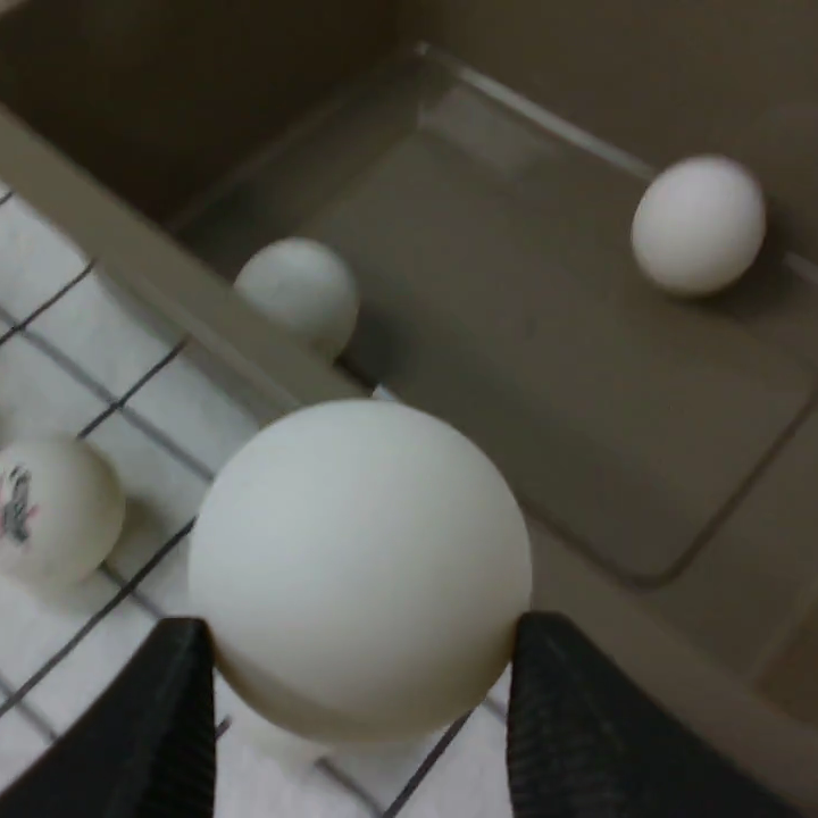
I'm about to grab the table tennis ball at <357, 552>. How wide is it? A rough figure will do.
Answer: roughly 0.04 meters
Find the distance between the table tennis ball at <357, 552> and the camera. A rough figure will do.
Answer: roughly 0.11 meters
